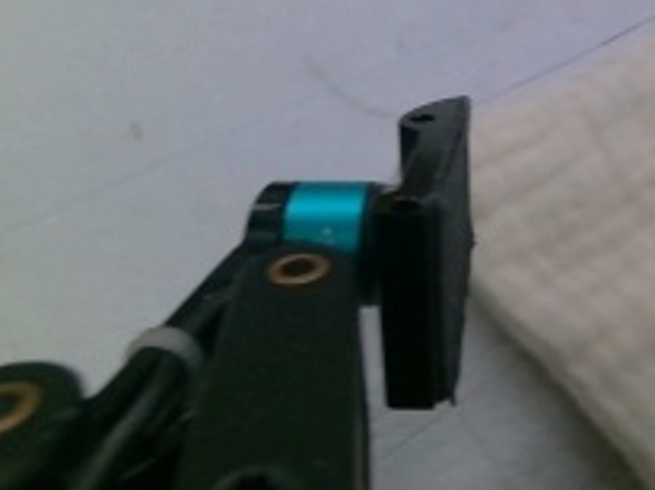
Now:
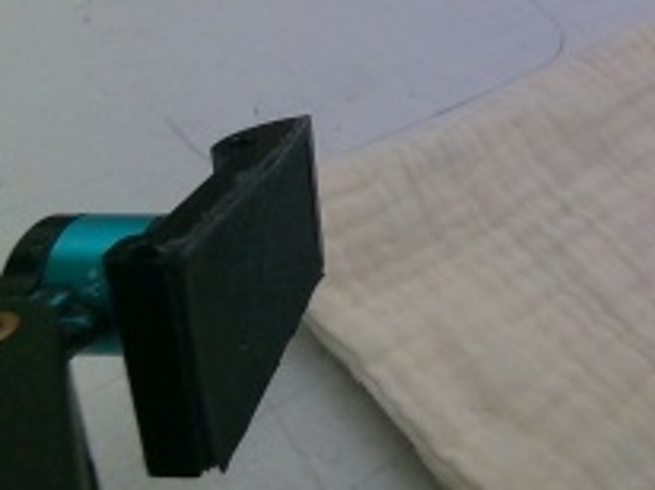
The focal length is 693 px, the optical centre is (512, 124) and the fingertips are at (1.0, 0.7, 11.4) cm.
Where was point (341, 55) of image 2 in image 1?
out of view
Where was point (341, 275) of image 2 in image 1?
[525, 247]
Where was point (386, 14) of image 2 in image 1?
out of view
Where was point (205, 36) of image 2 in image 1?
out of view
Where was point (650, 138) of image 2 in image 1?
out of view
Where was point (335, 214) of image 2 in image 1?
[511, 175]
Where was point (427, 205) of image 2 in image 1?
[616, 160]
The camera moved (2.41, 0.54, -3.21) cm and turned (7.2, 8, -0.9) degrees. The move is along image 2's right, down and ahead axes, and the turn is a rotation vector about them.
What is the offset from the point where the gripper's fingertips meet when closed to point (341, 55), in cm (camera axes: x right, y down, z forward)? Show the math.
In image 1: out of view, so can't triangulate
Depth ≈ 23.6 cm
Right of the camera = (x − centre x) × depth / focal length = (341 − 512) × 23.6 / 693 = -5.8 cm
Down from the camera = (y − centre y) × depth / focal length = (55 − 124) × 23.6 / 693 = -2.3 cm
From the fingertips = (right, down, depth) − fingertips = (-5.8, -2.3, 23.6) − (1.0, 0.7, 11.4) = (-6.8, -3.0, 12.2) cm
Between the fingers? no
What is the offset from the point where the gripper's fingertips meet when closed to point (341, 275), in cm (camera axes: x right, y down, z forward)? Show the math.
In image 1: (525, 247)
Lens distortion: small
Without the rotation = (525, 247) rotated by (-7.2, -8, 0.9) degrees = (424, 340)
Shift in x = 424 − 341 = 83 px
Pixels from centre = 424 − 512 = -88 px
Depth = (focal length × move right − pixels from centre × move ahead) / shift = (693 × 2.41 − (-88) × (-3.21)) / 83 = (1670.13 − 282.48) / 83 = 1387.65 / 83 = 16.7 cm
Right of the camera = (x − centre x) × depth / focal length = (341 − 512) × 16.7 / 693 = -4.1 cm
Down from the camera = (y − centre y) × depth / focal length = (275 − 124) × 16.7 / 693 = 3.6 cm
From the fingertips = (right, down, depth) − fingertips = (-4.1, 3.6, 16.7) − (1.0, 0.7, 11.4) = (-5.1, 2.9, 5.3) cm
Between the fingers? no
